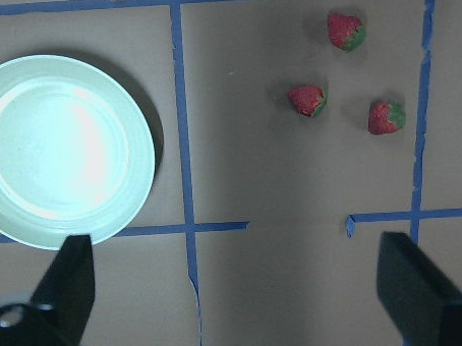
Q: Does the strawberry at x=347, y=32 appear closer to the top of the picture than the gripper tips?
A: yes
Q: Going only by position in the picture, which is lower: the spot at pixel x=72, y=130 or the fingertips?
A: the fingertips
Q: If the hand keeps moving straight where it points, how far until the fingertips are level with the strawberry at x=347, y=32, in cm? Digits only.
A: 28.8
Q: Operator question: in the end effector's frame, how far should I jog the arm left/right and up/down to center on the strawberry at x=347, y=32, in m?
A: right by 0.113, up by 0.070
